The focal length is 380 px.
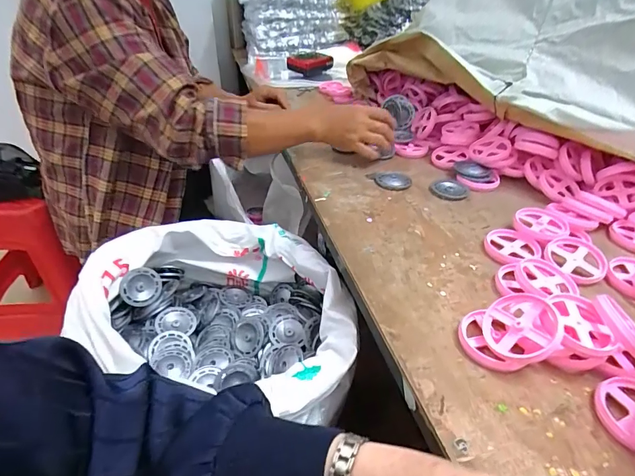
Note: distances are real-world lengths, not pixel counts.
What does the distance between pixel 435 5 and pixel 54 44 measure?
829 mm

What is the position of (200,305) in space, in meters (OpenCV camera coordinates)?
(-0.197, 0.114, 0.646)

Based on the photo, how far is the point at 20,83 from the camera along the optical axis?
0.641 meters

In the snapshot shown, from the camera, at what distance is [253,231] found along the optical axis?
0.665m

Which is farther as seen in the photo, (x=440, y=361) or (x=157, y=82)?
(x=157, y=82)

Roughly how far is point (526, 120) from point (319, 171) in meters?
0.340

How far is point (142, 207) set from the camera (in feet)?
2.369

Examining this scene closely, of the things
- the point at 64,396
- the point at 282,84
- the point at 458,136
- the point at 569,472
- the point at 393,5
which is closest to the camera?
the point at 64,396

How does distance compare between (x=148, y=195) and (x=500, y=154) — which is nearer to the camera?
(x=500, y=154)

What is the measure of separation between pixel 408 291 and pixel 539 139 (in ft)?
1.282

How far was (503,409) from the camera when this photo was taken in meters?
0.316

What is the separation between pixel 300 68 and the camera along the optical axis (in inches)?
43.80

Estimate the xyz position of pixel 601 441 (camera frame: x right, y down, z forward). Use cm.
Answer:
(22.0, 15.8, 29.7)

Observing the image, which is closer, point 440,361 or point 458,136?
point 440,361

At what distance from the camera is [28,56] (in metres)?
0.620

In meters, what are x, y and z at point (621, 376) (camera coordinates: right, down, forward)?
(0.261, 0.119, 0.330)

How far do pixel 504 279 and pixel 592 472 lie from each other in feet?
0.659

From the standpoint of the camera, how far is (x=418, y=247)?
1.581 ft

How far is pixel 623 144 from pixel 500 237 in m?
0.247

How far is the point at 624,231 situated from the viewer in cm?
51.7

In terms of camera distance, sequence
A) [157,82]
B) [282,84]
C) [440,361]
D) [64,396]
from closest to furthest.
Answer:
1. [64,396]
2. [440,361]
3. [157,82]
4. [282,84]

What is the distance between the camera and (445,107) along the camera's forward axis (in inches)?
30.31

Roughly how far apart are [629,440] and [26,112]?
0.903 metres
